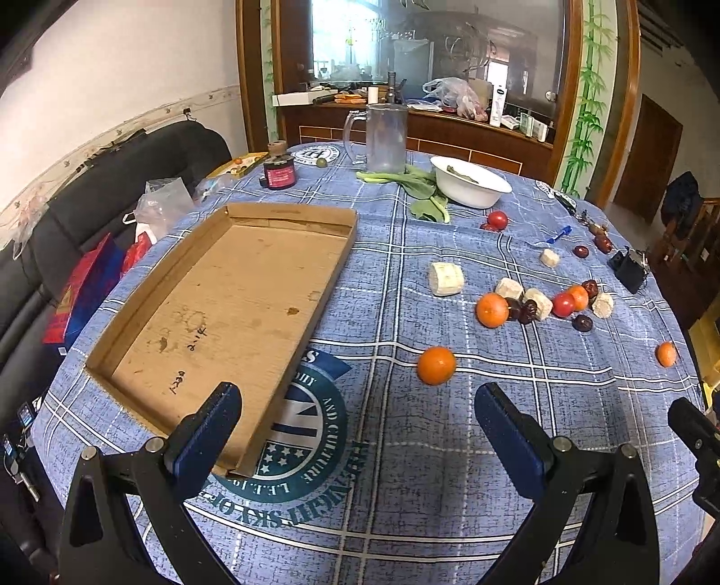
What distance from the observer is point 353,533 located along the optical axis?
5.23 inches

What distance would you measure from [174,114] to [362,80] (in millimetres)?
953

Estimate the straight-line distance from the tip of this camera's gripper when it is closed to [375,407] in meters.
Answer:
0.08

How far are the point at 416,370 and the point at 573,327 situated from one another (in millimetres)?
212

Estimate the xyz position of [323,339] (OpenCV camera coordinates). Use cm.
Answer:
(-3.1, 3.2, 24.5)

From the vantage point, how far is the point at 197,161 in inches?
39.38

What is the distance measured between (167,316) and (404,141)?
1.570 ft

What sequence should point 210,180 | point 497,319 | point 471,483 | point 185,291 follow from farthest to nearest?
point 210,180
point 185,291
point 497,319
point 471,483

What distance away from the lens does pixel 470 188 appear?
0.39 metres

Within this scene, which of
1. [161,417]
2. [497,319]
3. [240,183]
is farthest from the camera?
[240,183]

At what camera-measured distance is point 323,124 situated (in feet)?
3.33

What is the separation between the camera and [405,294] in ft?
0.91

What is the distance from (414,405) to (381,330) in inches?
3.02

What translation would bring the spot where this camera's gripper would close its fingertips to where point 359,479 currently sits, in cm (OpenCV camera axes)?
(0.1, 8.5, 3.0)

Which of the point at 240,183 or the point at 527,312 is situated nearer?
the point at 527,312

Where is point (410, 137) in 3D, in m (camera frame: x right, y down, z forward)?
(0.194, -0.619, 0.891)

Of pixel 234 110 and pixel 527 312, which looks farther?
pixel 234 110

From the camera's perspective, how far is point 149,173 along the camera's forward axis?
0.81m

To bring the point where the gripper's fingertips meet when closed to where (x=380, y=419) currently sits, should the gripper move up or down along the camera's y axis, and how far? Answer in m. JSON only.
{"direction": "down", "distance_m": 0.051}

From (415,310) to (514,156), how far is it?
0.91 metres

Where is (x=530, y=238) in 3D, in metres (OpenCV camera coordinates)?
(0.262, -0.098, 0.355)

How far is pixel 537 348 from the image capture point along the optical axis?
0.770 feet

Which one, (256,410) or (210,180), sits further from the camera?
(210,180)

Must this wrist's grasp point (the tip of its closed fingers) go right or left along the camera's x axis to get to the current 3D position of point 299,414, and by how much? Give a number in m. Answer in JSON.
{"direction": "left", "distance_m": 0.044}

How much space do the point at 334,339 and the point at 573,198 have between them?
72.3 cm

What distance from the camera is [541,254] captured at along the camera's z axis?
1.096 feet

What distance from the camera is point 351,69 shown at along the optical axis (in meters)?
0.96
